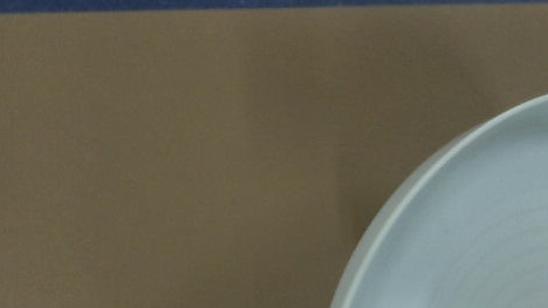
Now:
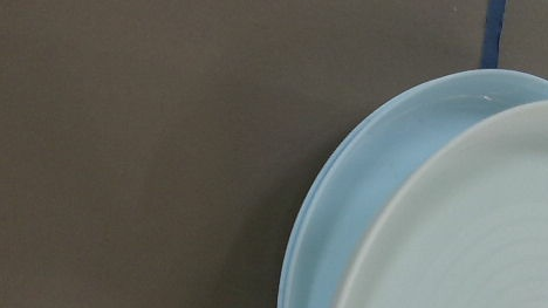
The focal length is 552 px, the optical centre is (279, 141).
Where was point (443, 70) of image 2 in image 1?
out of view
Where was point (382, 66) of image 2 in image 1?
out of view
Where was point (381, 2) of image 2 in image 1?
out of view
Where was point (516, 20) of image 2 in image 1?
out of view
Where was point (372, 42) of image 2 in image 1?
out of view
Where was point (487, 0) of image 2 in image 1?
out of view
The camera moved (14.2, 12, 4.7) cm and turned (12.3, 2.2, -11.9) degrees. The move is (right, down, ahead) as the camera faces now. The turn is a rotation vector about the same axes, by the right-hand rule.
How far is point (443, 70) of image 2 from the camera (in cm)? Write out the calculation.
In image 1: out of view, so can't triangulate
Depth ≈ 23.8 cm
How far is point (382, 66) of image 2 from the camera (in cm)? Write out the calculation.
In image 1: out of view, so can't triangulate
Depth ≈ 22.8 cm
